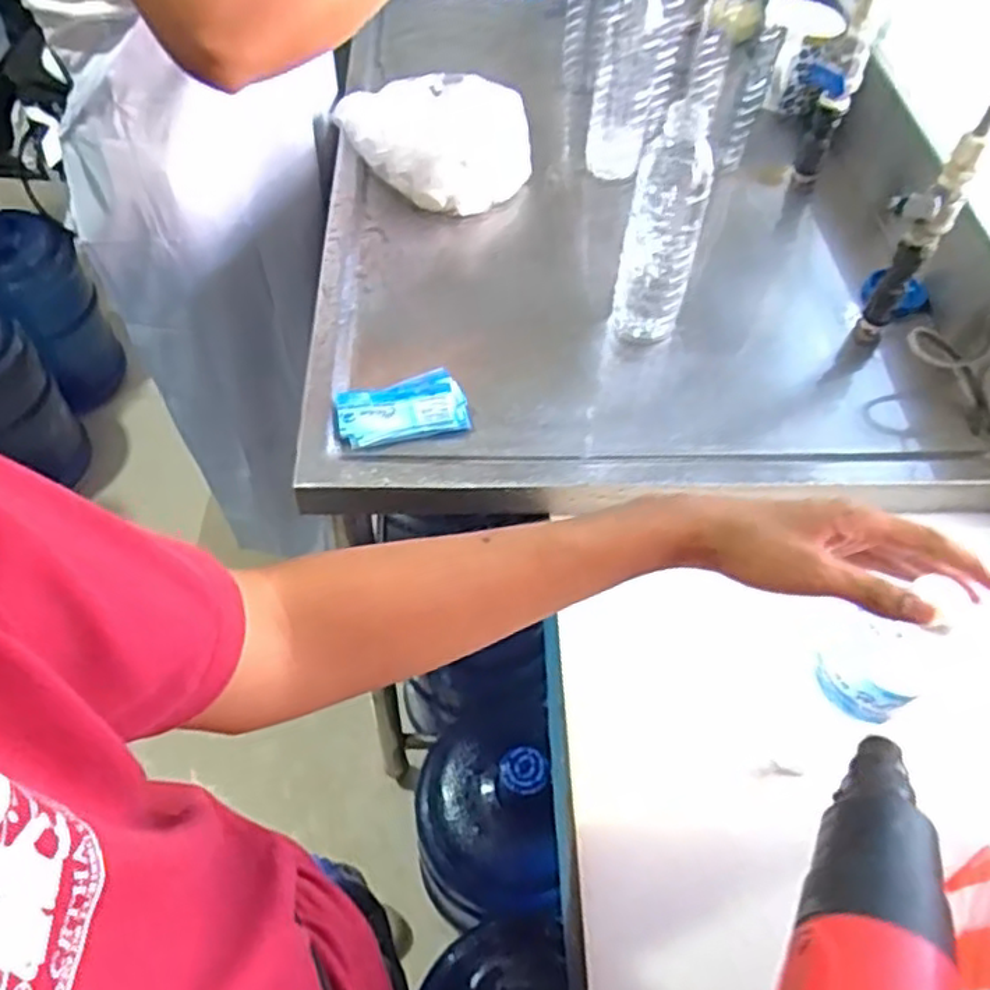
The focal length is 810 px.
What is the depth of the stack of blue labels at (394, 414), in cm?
69.0
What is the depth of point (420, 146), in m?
0.854
